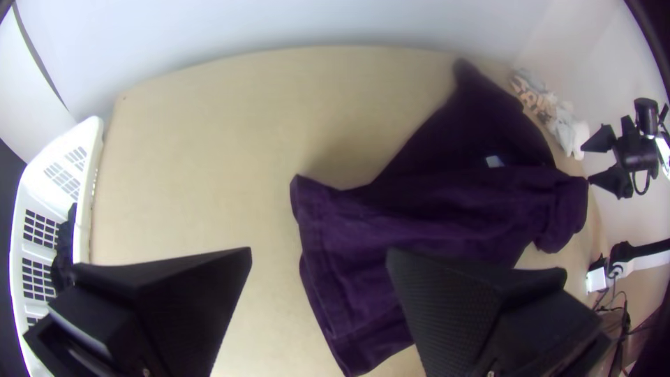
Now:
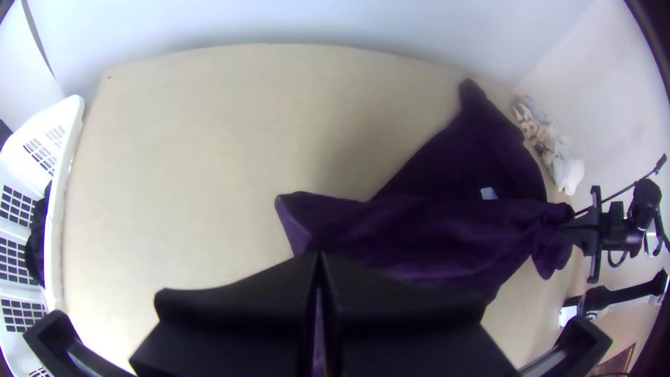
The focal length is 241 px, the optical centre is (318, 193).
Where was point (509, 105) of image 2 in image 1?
[506, 79]
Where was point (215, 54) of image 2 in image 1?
[220, 66]
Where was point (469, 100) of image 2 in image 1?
[463, 78]
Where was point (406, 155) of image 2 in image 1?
[407, 134]
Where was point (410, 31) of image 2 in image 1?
[400, 23]
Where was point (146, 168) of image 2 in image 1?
[168, 171]
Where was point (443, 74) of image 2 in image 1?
[436, 58]
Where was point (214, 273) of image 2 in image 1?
hidden
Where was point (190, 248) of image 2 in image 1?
[214, 235]
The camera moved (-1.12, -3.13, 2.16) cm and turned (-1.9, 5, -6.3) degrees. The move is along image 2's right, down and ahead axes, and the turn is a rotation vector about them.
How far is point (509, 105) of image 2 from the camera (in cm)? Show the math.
In image 1: (506, 79)
Lens distortion: too large to triangulate
Estimated depth ≈ 49.6 cm
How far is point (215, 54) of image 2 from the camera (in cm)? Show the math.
In image 1: (220, 66)
Lens distortion: too large to triangulate
Estimated depth ≈ 32.4 cm
